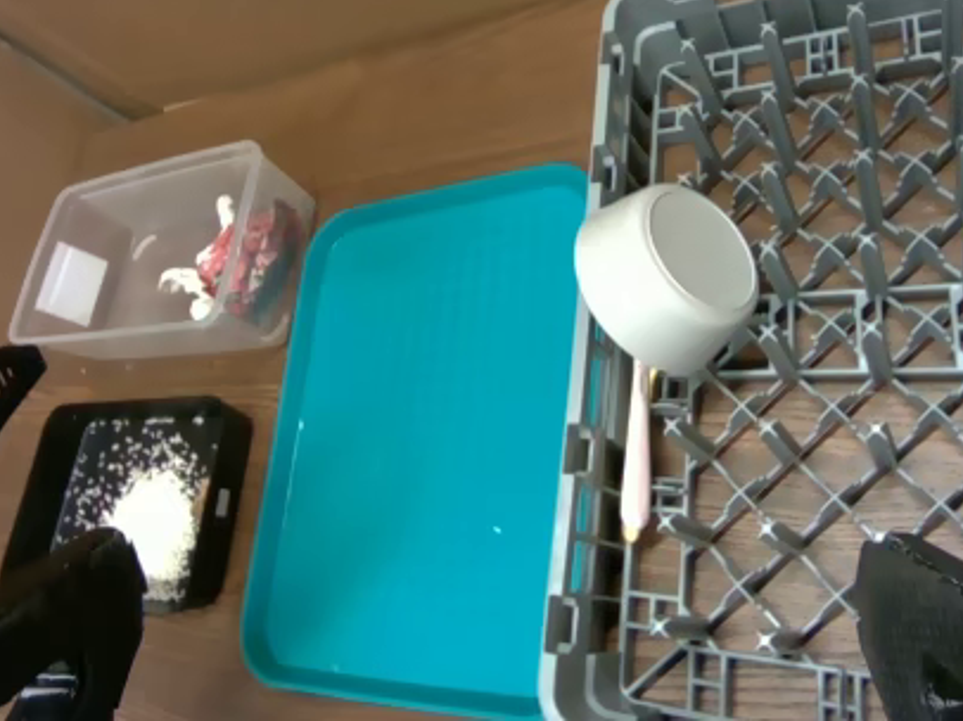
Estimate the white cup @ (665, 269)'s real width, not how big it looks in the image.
approx. 10 centimetres
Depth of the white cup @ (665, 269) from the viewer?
approx. 43 centimetres
